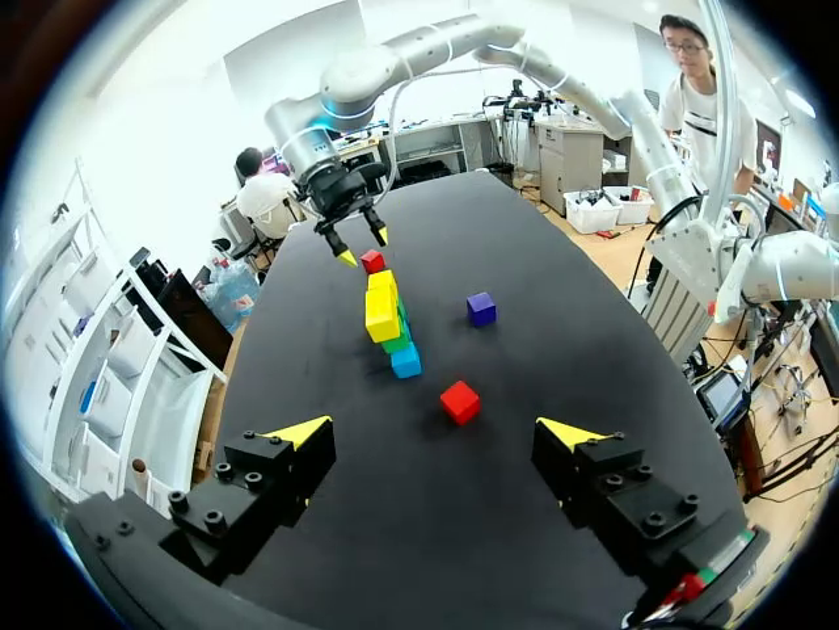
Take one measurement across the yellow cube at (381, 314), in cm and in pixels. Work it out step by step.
Real span ≈ 3.5 cm
Opposite edges: (366, 316), (397, 312)
Span in pixels = √((397 - 366)² + (316 - 312)²) = 31 px
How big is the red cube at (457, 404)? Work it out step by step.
Real span ≈ 3.5 cm
Opposite edges: (448, 414), (472, 390)
Span in pixels = √((472 - 448)² + (414 - 390)²) = 34 px
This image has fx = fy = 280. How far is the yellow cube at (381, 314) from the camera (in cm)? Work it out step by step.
Depth = focal length · real span / span in pixels = 280 · 3.5 / 31 = 31.6 cm
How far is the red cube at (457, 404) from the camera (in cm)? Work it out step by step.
Depth = focal length · real span / span in pixels = 280 · 3.5 / 34 = 28.8 cm
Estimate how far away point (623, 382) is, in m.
0.269
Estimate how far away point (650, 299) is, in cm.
57.4
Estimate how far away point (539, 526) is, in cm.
19.1
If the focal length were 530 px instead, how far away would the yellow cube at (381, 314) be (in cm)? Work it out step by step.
Depth = focal length · real span / span in pixels = 530 · 3.5 / 31 = 59.8 cm
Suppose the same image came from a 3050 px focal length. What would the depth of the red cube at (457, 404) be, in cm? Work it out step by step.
Depth = focal length · real span / span in pixels = 3050 · 3.5 / 34 = 314.0 cm
